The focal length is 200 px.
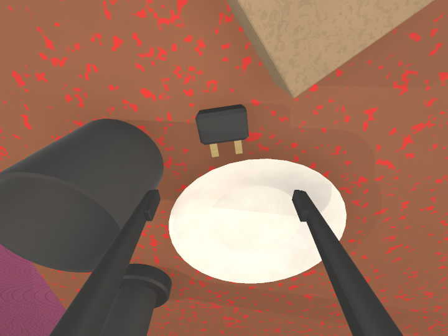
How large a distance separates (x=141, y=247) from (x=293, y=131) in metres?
0.238

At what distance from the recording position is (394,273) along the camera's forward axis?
29.7 centimetres

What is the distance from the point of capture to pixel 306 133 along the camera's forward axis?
0.613ft

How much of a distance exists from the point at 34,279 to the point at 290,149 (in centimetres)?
271.3

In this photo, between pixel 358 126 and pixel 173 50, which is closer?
pixel 173 50

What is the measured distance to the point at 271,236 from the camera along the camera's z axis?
9.93 inches

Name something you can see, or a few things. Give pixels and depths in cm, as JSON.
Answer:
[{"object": "charger", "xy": [223, 127], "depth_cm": 16.4}, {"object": "plate", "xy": [253, 221], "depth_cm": 23.9}, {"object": "mug", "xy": [64, 212], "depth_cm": 17.5}]

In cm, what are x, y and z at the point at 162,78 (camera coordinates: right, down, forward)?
(-4.9, -7.2, 16.3)

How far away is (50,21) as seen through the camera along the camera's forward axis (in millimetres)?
144

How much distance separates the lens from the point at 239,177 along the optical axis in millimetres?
198

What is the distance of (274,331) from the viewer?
399mm

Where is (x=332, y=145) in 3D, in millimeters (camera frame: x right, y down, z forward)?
(103, -21, 193)

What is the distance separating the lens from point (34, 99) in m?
0.172

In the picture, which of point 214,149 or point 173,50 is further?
point 214,149

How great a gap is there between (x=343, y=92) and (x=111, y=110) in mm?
199

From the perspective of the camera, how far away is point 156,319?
1.233 feet

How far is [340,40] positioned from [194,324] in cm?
47.1

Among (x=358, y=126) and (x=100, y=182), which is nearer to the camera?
(x=100, y=182)
